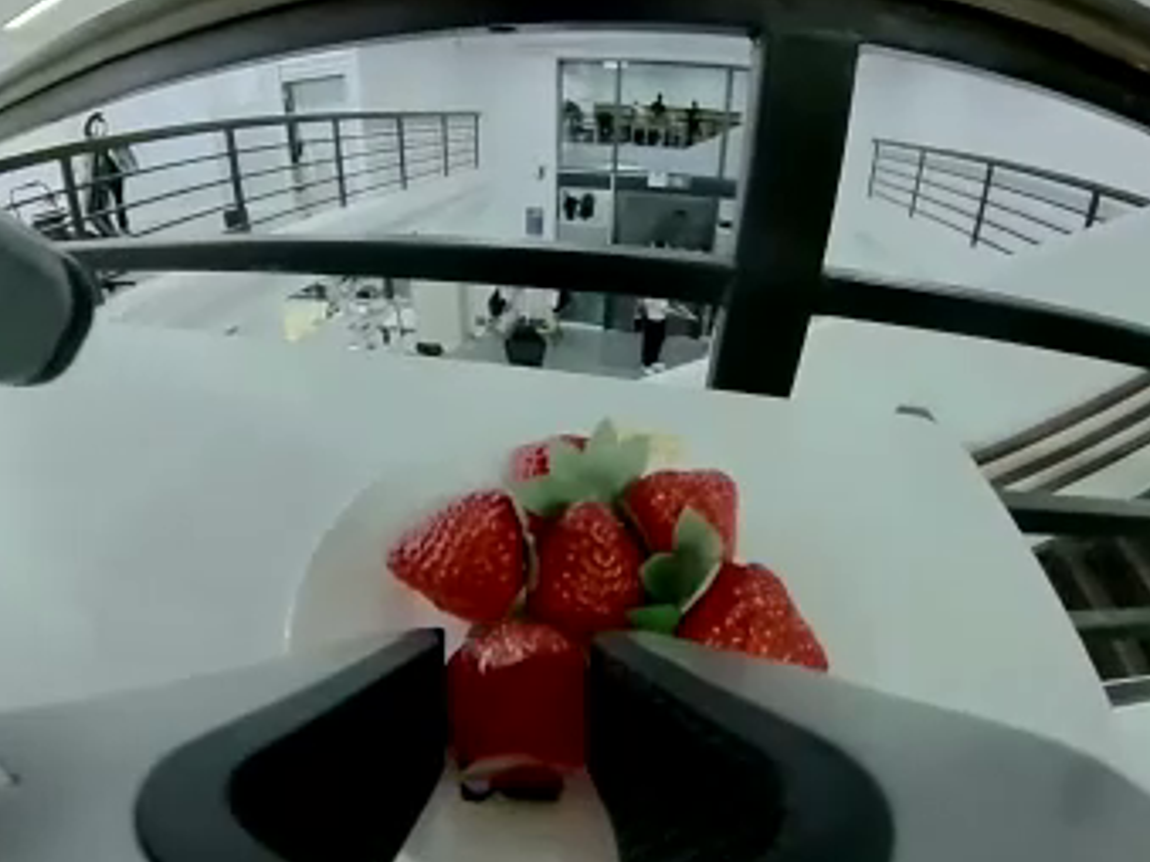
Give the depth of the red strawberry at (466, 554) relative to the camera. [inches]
~4.3 inches
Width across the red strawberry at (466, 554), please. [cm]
~2.8 centimetres
